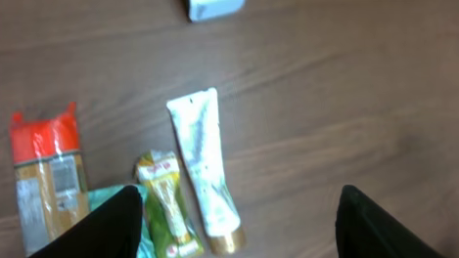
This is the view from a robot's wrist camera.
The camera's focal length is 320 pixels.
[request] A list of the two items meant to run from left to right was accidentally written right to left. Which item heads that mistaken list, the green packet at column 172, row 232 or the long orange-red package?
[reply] the green packet
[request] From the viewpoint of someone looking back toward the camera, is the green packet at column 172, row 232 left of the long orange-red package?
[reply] yes
